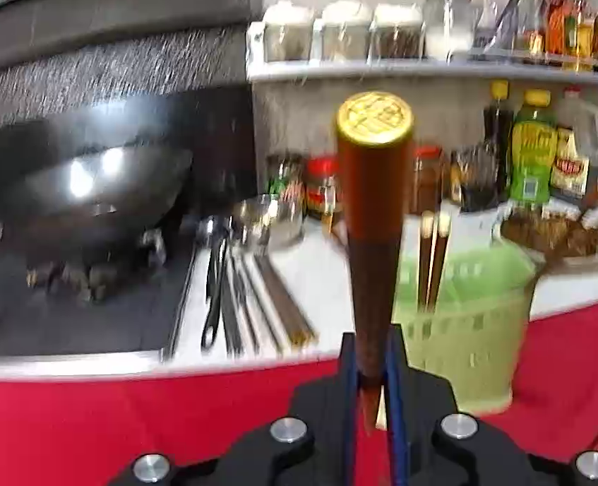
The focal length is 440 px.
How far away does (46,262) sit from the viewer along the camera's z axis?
51.3 cm

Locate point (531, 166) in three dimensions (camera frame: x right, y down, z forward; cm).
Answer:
(47.0, -15.8, 78.6)

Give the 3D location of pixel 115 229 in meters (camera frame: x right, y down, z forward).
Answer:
(-0.237, -0.016, 0.525)

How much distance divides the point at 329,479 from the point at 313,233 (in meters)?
0.693

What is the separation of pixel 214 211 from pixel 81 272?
0.321 m

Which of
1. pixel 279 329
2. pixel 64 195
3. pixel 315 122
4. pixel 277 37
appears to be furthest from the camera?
pixel 315 122

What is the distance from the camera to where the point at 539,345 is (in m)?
0.425

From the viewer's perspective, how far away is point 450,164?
83.0 cm

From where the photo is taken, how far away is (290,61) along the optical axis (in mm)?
652

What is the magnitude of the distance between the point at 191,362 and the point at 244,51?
53.4 centimetres

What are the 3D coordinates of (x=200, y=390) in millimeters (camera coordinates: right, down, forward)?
(-103, 149, 419)

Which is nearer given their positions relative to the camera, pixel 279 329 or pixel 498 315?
pixel 498 315

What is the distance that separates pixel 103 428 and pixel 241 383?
15.3 centimetres

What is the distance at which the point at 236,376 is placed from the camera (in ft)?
1.432

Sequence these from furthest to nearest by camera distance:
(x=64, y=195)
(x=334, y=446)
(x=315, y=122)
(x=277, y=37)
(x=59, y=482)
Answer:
(x=315, y=122)
(x=64, y=195)
(x=277, y=37)
(x=59, y=482)
(x=334, y=446)

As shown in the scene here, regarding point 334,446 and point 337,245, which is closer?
point 334,446

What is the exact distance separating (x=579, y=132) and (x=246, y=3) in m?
0.705

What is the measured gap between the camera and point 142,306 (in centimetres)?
55.8

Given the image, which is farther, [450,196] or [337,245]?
[450,196]

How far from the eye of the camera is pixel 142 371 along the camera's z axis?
44.7cm

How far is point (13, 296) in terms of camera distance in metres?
0.597

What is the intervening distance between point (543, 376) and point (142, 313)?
487 mm

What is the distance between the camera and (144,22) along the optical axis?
2.114 feet
